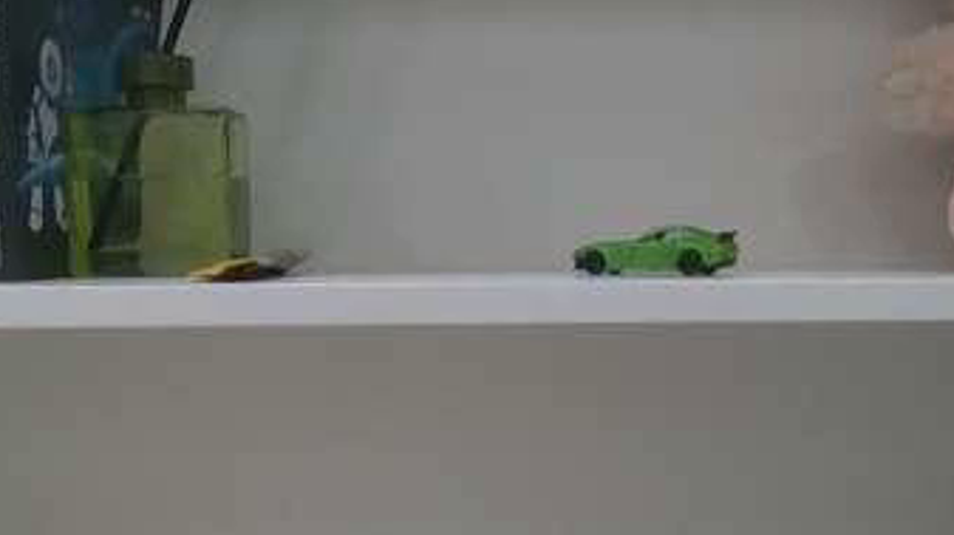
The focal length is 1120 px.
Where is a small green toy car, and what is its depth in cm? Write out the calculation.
Position in the image: (686, 250)
Opposite edges: (576, 251), (737, 251)
Size in pixels = 737 - 576 = 161 px
Physical size ~ 8.0 cm
Depth = focal length * physical size / size in pixels = 1120 * 8.0 / 161 = 55.7 cm
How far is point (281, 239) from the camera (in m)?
0.714
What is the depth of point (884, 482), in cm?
74.2
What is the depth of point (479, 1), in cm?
69.5
